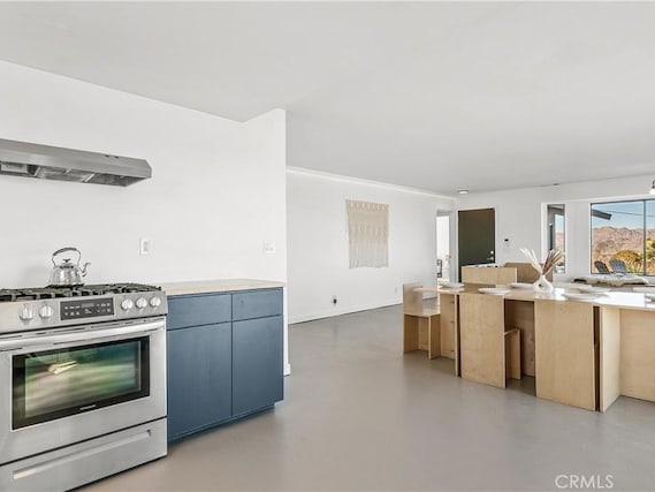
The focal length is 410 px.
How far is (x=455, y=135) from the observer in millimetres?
4467

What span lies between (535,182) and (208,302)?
7235 mm

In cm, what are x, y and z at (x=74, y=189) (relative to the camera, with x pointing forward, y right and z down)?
(266, -166, -37)

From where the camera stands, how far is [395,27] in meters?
2.04

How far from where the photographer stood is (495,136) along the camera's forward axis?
4510mm

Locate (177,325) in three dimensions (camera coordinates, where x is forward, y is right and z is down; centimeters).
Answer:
(248, -91, 48)

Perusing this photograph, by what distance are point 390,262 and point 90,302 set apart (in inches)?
260

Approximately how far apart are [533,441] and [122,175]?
3.02 metres

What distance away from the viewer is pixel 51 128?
8.45ft

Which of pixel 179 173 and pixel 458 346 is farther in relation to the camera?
pixel 458 346

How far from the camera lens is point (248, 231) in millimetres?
3589

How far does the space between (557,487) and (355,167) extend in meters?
4.97

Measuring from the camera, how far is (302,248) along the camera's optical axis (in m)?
6.47

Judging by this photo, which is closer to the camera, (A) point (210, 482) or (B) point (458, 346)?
(A) point (210, 482)

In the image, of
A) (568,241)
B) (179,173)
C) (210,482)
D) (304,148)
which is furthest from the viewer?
(568,241)

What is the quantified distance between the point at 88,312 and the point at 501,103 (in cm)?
340

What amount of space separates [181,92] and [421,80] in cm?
173

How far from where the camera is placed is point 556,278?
808cm

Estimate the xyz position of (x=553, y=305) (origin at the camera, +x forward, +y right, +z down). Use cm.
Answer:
(313, 175, 46)

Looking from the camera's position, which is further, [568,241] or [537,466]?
[568,241]

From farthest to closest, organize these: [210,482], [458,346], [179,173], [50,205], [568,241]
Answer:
[568,241]
[458,346]
[179,173]
[50,205]
[210,482]

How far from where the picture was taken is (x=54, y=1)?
1.84 meters

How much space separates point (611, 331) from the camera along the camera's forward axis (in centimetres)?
311
